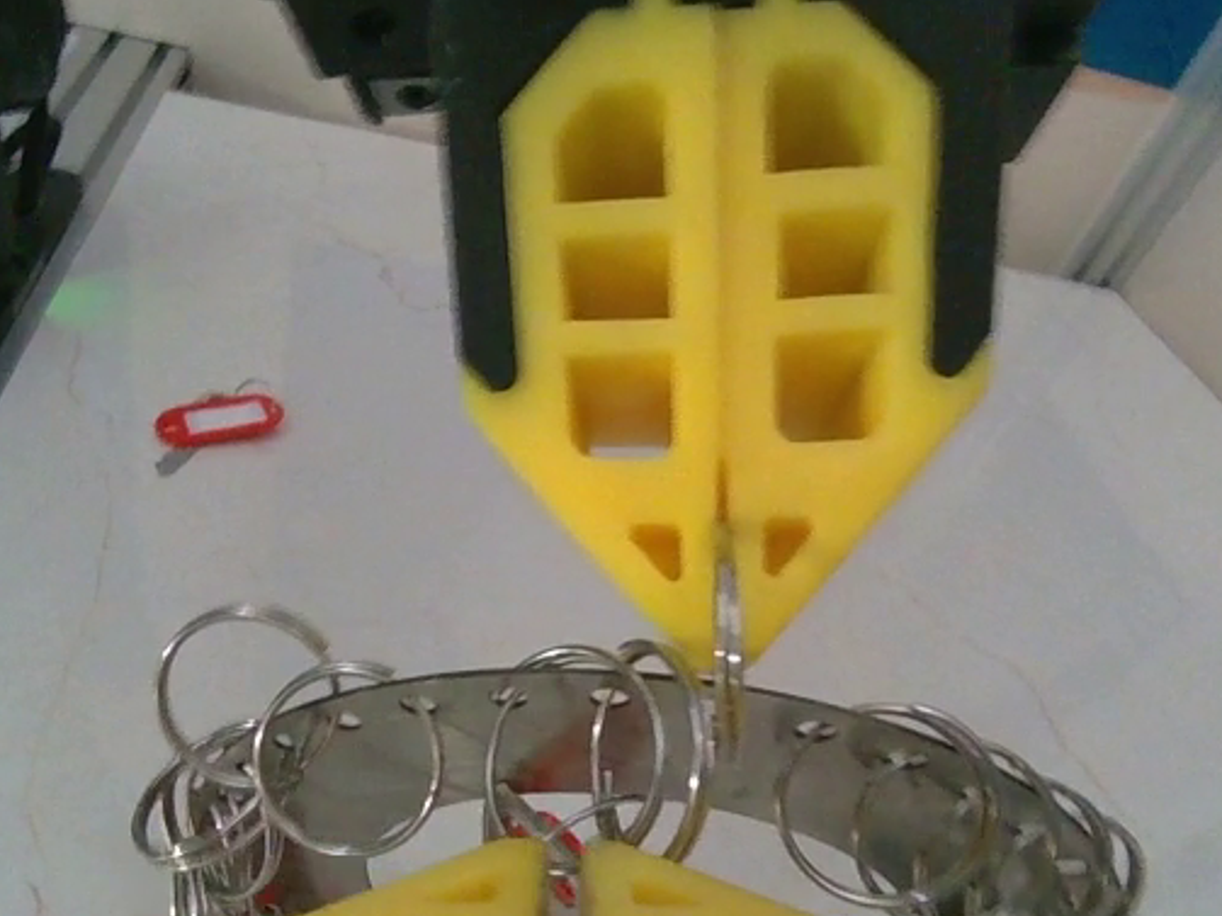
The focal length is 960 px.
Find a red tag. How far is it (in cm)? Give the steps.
Pixel: (229, 416)
Endpoints: (156, 430), (283, 410)
Size in pixels = √((283 − 156)² + (430 − 410)²) = 129 px
True size ≈ 4.8 cm
Distance = focal length × true size / size in pixels = 960 × 4.8 / 129 = 35.7 cm
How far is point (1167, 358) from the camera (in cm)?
67.3
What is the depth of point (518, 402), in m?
0.09
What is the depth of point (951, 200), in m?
0.09
